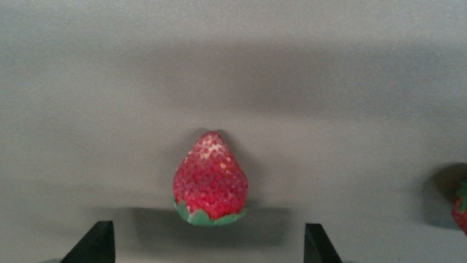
| Camera frame vertical offset sign from the gripper's centerline for the small red strawberry seen at [210, 181] | up |
| the small red strawberry seen at [210, 181] distance from viewpoint | 5 inches |
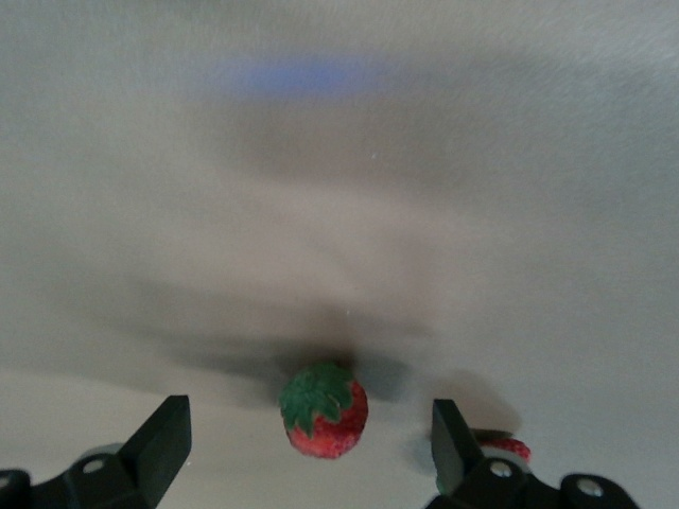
| Camera frame vertical offset sign from the gripper's centerline for the strawberry seen at [324, 403] | up |
| the strawberry seen at [324, 403] distance from viewpoint | 5 inches |
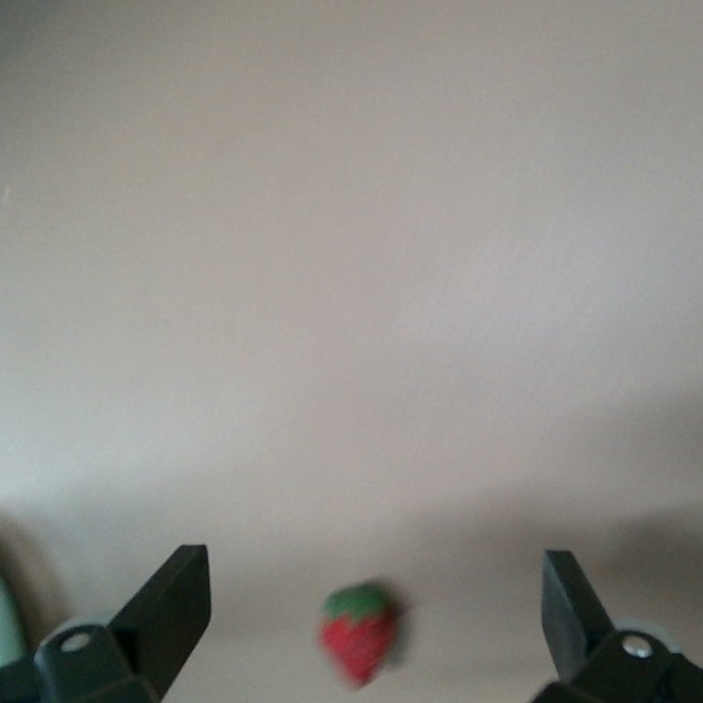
| Camera frame vertical offset sign from the gripper's centerline for the small red strawberry seen at [361, 614] | down |
| the small red strawberry seen at [361, 614] distance from viewpoint | 9 inches |
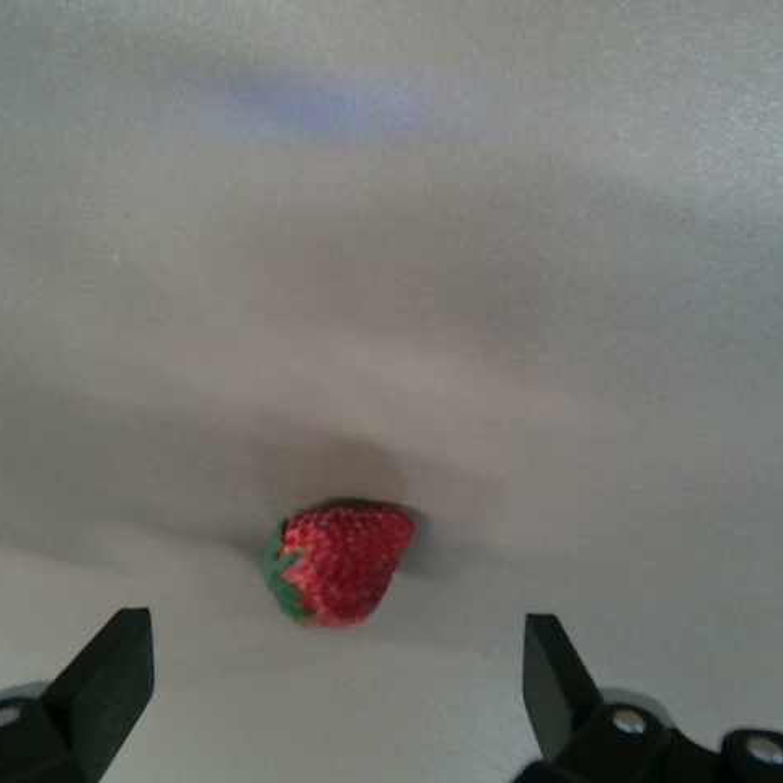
| Camera frame vertical offset sign from the gripper's centerline for the small red strawberry seen at [333, 555] | up |
| the small red strawberry seen at [333, 555] distance from viewpoint | 6 inches |
